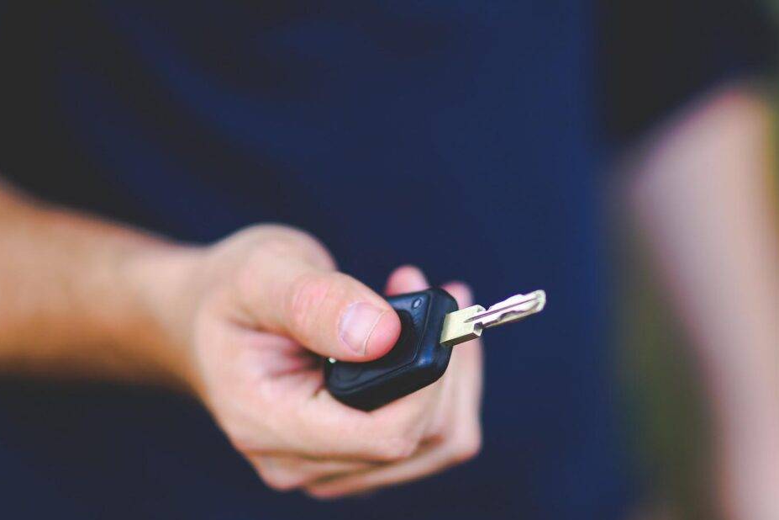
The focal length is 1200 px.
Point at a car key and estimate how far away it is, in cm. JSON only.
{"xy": [419, 344], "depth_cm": 38.1}
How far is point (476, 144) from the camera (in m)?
0.556
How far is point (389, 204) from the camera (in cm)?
53.7
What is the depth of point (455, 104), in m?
0.546
